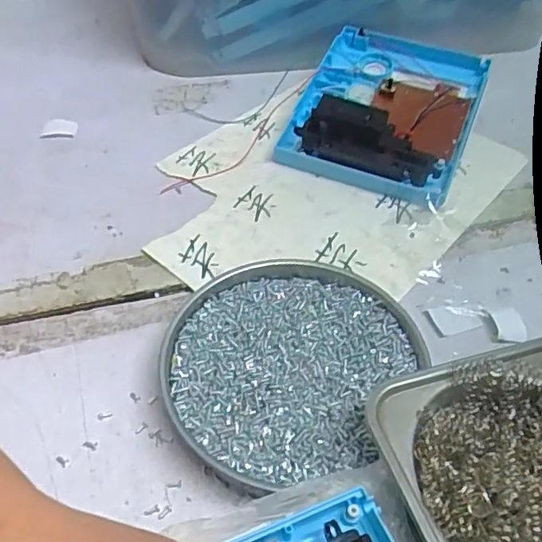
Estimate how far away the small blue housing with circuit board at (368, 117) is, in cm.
45.8
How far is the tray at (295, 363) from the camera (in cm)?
30.3
